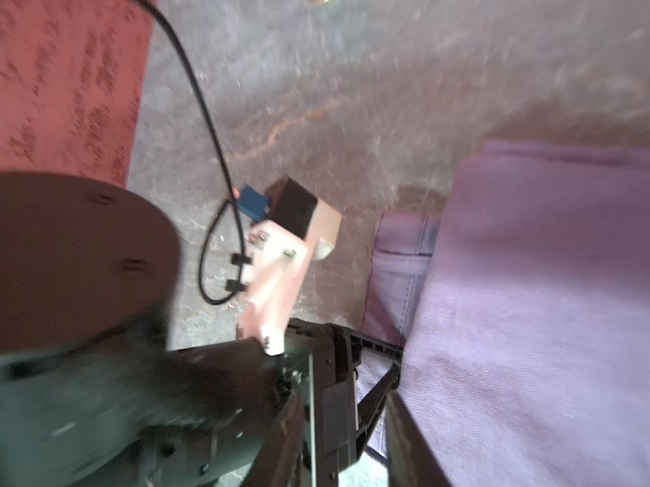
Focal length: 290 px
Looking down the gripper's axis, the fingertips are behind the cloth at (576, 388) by 3 centimeters.
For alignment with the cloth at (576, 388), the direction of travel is right.
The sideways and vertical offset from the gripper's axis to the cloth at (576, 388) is 11 centimeters right and 3 centimeters down.
